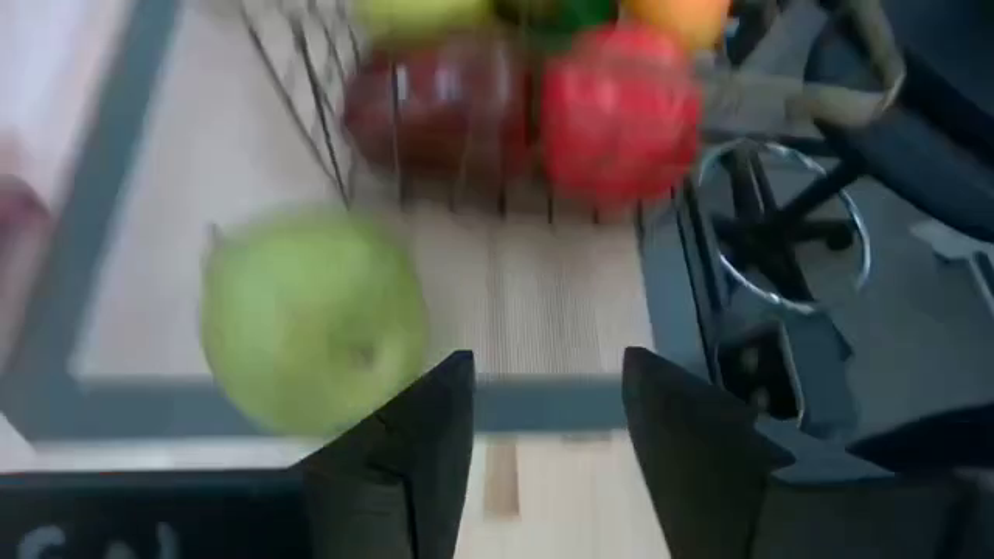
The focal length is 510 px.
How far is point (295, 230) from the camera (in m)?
0.168
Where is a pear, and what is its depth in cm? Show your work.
Position in the image: (311, 322)
Edge pixels: (201, 322), (426, 322)
Size in the image = 426 - 201 = 225 px
Actual size ≈ 7.1 cm
Distance from the camera = focal length × actual size / size in the image = 510 × 7.1 / 225 = 16.1 cm
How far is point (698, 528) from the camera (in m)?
0.074
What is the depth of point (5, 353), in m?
0.197
